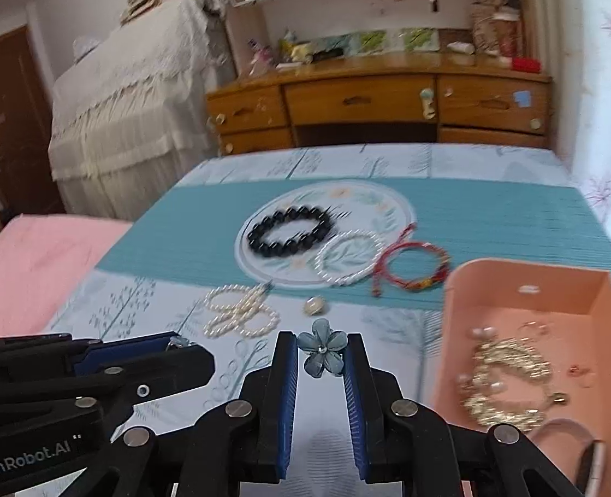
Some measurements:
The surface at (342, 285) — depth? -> 29.4 cm
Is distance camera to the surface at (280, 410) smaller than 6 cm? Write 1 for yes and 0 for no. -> 0
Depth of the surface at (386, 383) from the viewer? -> 8.9 cm
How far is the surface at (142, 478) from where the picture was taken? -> 5.1 cm
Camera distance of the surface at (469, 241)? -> 30.1 cm
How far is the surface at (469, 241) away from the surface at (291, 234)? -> 19.2 cm
